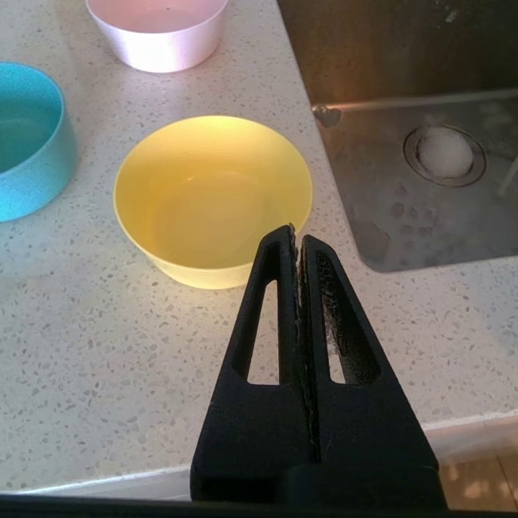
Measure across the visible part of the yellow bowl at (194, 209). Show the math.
Actual span ~ 12.0 cm
Edges: (147, 256), (276, 131)
Span in the image = sqrt((276 - 147)**2 + (256 - 131)**2) = 180 px
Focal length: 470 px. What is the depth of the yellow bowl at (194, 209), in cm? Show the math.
Distance = focal length * actual span / span in the image = 470 * 12.0 / 180 = 31.3 cm
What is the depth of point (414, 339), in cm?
28.5
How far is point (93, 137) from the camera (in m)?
0.366
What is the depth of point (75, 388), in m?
0.268
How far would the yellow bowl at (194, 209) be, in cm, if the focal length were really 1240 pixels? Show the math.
Distance = focal length * actual span / span in the image = 1240 * 12.0 / 180 = 82.7 cm
